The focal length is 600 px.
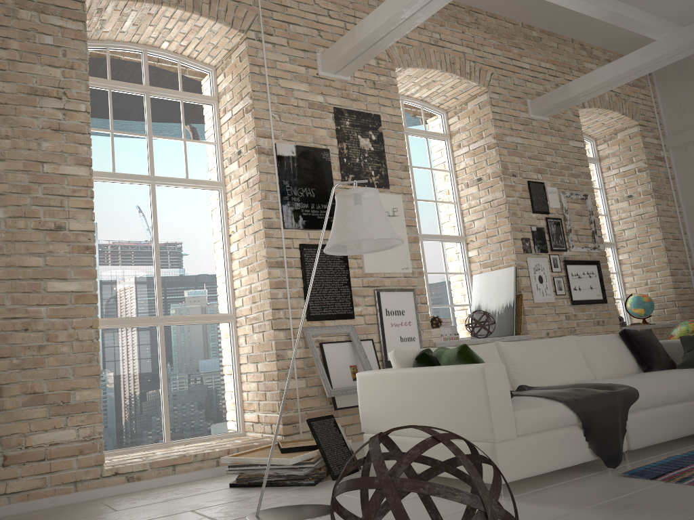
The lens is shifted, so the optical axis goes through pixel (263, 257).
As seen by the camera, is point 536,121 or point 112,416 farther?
point 536,121

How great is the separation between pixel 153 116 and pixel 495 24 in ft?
14.9

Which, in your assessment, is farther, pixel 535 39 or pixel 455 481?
pixel 535 39

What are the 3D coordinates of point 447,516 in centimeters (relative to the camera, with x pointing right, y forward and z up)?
(86, 282, -121)

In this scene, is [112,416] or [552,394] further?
[112,416]

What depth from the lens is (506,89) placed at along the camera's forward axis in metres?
7.27

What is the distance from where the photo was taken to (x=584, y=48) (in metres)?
8.35

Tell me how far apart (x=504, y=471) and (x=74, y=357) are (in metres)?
2.78

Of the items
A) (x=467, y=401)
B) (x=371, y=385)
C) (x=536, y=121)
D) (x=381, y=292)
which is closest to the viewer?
(x=467, y=401)

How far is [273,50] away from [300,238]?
5.87 ft

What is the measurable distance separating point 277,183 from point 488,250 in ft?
10.2

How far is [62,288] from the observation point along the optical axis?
4.20 meters

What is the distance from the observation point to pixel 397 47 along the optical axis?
6.44m

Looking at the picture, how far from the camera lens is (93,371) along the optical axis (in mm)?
4203

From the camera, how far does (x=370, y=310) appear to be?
553cm

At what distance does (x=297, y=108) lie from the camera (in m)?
5.58

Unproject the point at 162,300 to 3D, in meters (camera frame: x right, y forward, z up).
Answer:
(-0.88, 5.30, -0.39)

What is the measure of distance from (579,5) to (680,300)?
15.0 ft

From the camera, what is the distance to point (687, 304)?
835 cm

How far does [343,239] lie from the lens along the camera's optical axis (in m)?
3.26

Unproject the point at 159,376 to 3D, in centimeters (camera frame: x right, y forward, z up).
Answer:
(-89, 515, -102)

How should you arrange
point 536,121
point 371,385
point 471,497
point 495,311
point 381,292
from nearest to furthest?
point 471,497 → point 371,385 → point 381,292 → point 495,311 → point 536,121

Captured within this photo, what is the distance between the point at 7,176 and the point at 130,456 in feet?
7.54
